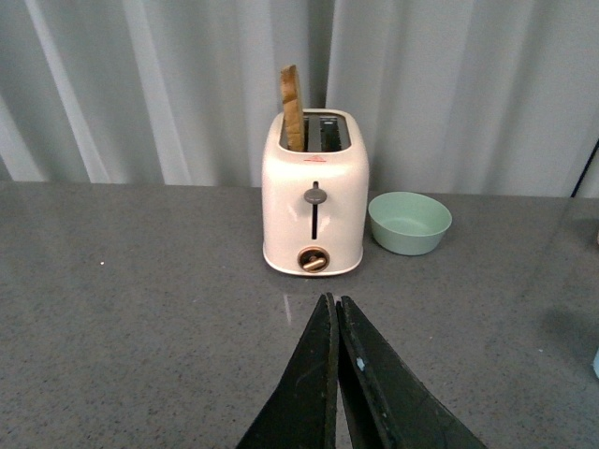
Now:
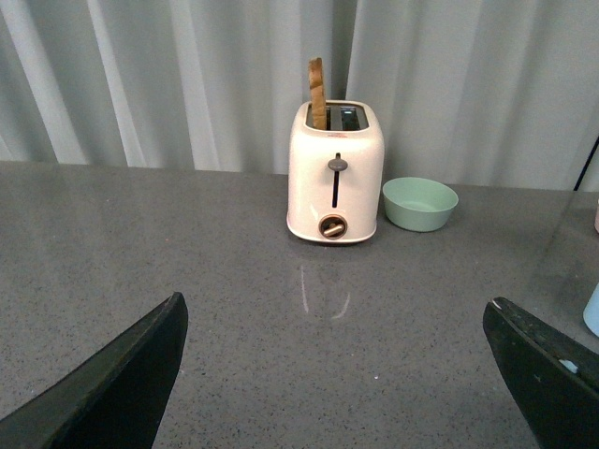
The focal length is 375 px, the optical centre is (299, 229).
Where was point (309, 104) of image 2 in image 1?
[283, 118]
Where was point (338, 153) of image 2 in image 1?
[316, 182]
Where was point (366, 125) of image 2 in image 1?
[348, 143]
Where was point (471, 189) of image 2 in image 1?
[464, 199]
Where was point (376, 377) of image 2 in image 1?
out of view
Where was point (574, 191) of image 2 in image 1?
[573, 197]
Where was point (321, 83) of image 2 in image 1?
[295, 96]
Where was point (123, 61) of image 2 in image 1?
[73, 68]
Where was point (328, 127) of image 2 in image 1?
[305, 145]
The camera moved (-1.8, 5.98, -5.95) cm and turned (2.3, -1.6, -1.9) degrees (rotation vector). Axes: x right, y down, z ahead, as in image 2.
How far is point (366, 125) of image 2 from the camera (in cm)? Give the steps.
Match in image 1: (348, 143)
Lens distortion: small
Without the rotation = (348, 143) rotated by (-2.3, 1.6, 1.9) degrees = (361, 160)
Parallax in y = 160 − 125 = 35 px
Pixels from centre = 160 − 229 = -69 px
Depth = (focal length × move down − pixels from centre × move ahead) / parallax = (375 × 5.98 − (-69) × (-5.95)) / 35 = (2242.5 − 410.55) / 35 = 1831.95 / 35 = 52.3 cm
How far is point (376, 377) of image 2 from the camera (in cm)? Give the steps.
Match in image 1: out of view, so can't triangulate
Estimated depth ≈ 36.3 cm
